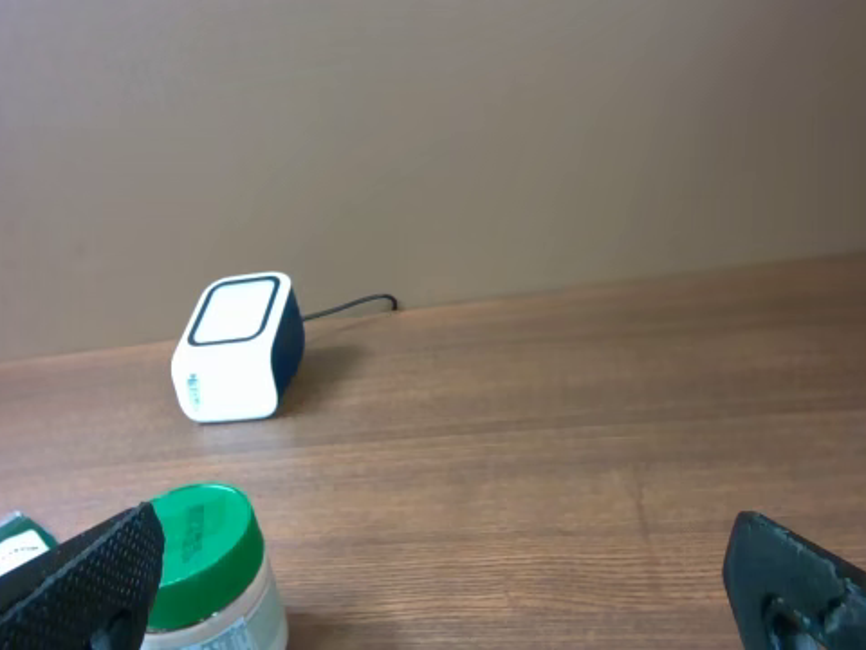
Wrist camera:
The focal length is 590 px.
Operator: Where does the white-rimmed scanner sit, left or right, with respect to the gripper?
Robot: left
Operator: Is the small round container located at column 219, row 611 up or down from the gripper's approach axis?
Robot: down
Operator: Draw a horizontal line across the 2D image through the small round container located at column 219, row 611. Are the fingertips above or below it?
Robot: above
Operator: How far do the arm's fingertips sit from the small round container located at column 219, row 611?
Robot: around 0.188 m
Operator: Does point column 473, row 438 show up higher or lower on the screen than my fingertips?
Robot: higher
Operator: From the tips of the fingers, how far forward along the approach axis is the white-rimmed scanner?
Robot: around 0.350 m
